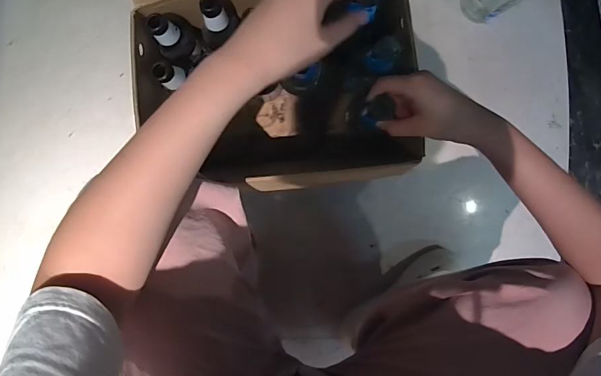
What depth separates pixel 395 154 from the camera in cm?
65.8

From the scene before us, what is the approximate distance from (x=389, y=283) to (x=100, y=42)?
718 millimetres

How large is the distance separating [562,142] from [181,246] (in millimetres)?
757

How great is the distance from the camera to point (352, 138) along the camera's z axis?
66.7 centimetres

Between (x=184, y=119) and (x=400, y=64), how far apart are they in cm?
29.3

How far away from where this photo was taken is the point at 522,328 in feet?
0.971

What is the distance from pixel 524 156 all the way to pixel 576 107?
1.792ft

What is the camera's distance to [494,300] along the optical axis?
330 mm

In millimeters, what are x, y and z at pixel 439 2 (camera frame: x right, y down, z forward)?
(267, -357, 701)

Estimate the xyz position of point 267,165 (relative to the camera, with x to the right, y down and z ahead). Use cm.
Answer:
(-6.5, -4.5, 80.7)

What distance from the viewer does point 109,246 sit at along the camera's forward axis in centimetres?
26.3

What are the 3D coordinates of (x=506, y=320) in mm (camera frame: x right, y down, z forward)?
(179, 115, 311)

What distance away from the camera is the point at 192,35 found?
0.553 meters

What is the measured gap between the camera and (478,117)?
1.216 ft

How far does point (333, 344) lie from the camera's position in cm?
75.1

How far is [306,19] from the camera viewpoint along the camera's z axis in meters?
0.288
